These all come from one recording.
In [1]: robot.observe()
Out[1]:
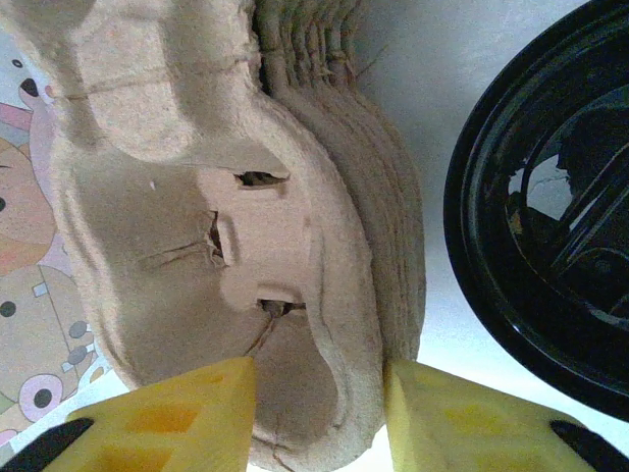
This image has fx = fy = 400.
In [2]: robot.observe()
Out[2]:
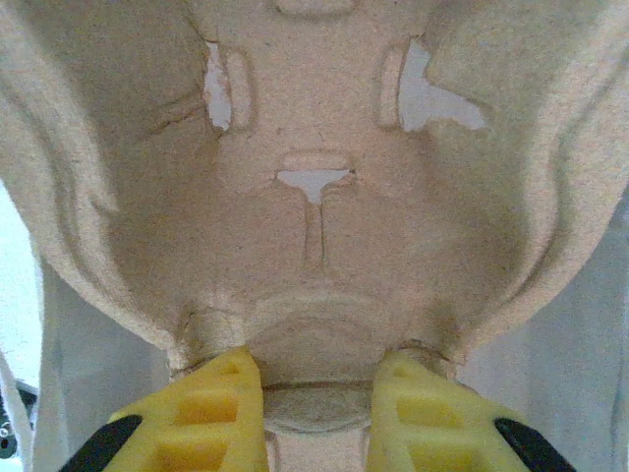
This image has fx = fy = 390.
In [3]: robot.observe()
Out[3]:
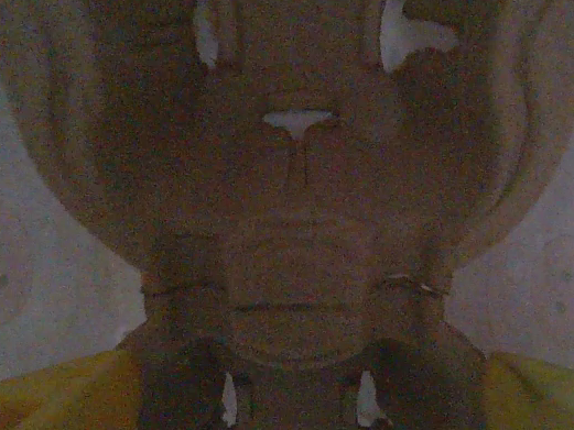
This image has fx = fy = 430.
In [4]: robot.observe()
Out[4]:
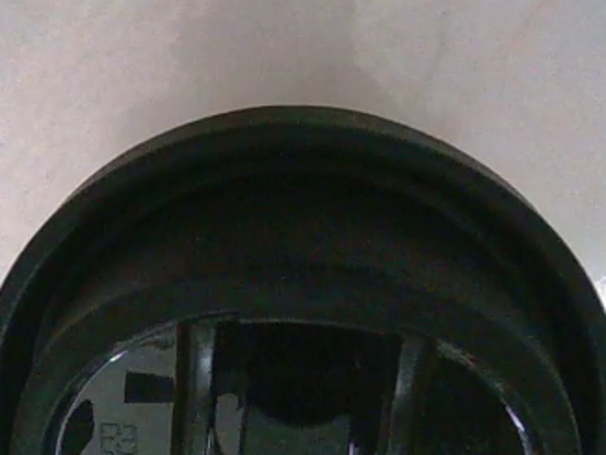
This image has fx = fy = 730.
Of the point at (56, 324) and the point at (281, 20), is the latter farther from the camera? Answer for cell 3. No
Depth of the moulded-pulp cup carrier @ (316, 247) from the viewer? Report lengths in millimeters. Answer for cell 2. 91 millimetres
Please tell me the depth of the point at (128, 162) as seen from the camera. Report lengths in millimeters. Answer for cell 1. 119 millimetres
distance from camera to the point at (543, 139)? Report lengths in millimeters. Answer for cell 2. 62 millimetres
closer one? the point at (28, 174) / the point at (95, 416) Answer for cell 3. The point at (95, 416)
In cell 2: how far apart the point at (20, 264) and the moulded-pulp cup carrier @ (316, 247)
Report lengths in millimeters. 383 millimetres
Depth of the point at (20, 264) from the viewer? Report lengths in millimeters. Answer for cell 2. 358 millimetres
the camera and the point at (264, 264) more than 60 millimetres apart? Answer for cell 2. Yes
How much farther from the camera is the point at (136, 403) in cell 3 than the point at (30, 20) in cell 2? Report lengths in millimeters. 39 millimetres
